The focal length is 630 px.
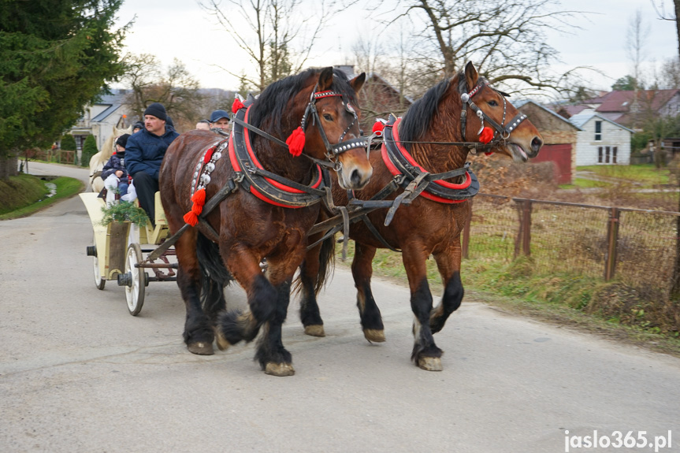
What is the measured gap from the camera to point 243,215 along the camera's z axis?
4.27 m

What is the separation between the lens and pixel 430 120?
4824mm

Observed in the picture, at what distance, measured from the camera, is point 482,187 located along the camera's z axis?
13.0m

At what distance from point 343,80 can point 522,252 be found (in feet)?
15.8

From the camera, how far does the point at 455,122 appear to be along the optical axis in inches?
186

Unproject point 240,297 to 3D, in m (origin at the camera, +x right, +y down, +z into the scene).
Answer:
(-1.11, 0.80, 7.04)

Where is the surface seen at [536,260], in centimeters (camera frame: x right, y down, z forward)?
(244, 42, 779)

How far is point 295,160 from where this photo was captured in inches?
168

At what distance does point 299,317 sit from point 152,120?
7.90 ft

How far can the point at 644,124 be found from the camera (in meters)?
39.2

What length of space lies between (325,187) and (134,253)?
269 centimetres

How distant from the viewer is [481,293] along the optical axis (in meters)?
7.44

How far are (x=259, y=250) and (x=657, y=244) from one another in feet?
13.6

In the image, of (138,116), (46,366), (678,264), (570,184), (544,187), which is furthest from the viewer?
(138,116)

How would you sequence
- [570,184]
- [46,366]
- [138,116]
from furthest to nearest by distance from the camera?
[138,116], [570,184], [46,366]

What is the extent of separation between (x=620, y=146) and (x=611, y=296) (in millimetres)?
47634

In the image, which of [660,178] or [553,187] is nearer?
[660,178]

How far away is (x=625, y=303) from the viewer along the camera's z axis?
6172 mm

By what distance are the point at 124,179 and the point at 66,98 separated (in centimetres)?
1221

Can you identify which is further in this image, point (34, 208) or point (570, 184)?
point (570, 184)

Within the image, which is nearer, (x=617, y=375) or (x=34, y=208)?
(x=617, y=375)

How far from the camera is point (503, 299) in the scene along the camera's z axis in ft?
23.2

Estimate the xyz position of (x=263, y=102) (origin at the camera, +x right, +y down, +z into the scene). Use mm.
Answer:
(-534, -869, 4379)
